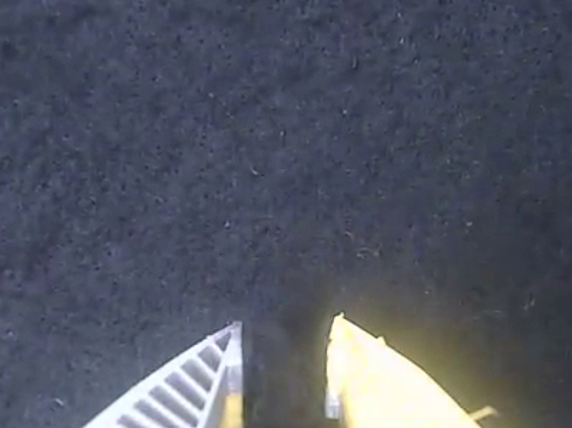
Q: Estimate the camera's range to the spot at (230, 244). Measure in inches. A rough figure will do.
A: 6 in
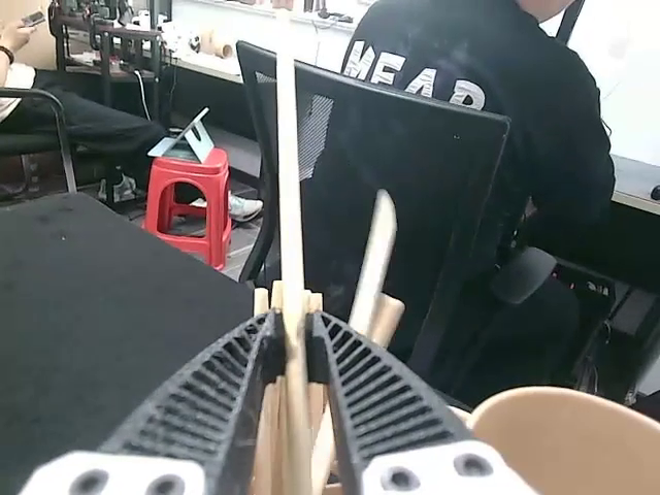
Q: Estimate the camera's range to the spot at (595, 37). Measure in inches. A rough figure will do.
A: 58 in
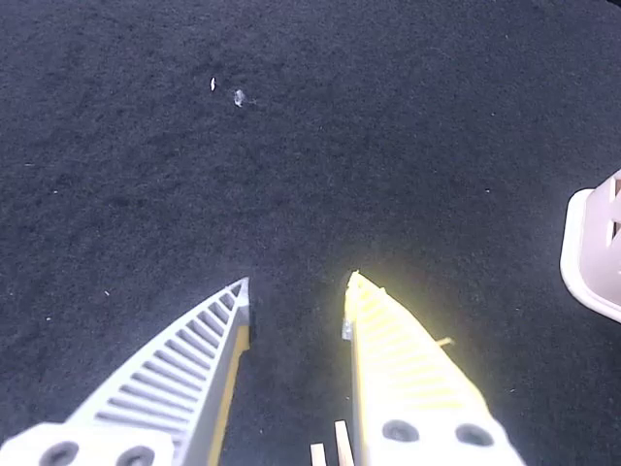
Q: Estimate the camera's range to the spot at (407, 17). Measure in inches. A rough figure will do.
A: 11 in
